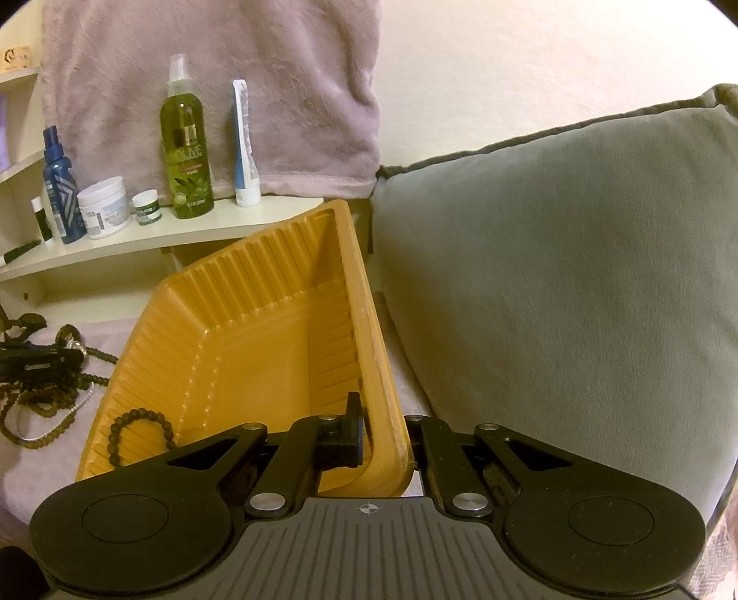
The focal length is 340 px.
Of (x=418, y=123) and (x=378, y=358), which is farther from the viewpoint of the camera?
(x=418, y=123)

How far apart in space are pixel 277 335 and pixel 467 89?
0.363 meters

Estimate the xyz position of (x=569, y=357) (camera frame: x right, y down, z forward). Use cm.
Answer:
(10.5, 2.1, 16.2)

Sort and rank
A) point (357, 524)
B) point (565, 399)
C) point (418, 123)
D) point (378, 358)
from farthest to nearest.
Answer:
point (418, 123)
point (565, 399)
point (378, 358)
point (357, 524)

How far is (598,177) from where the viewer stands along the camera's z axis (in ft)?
0.483

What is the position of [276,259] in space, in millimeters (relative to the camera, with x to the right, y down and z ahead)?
(-81, -48, 282)

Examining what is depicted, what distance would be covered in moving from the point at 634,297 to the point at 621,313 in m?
0.011

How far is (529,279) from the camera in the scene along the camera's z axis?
18.1 centimetres

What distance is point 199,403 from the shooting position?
0.767 feet

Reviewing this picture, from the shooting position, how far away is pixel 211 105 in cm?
28.4

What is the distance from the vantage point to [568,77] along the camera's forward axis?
33.7 centimetres

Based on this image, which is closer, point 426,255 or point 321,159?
point 426,255

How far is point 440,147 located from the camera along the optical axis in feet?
1.301

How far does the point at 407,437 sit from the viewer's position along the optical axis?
0.319 feet

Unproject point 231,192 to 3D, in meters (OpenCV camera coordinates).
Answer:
(-0.158, -0.139, 0.348)

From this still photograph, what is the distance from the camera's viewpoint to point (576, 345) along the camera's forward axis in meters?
0.159

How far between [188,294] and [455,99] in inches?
14.71

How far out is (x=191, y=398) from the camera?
0.240 meters

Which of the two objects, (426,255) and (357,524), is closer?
(357,524)

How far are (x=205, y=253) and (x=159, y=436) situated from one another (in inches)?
8.26

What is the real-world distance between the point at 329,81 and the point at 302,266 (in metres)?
0.197

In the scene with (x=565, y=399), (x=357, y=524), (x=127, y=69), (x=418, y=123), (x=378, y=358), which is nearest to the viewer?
(x=357, y=524)

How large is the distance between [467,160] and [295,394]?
217 mm
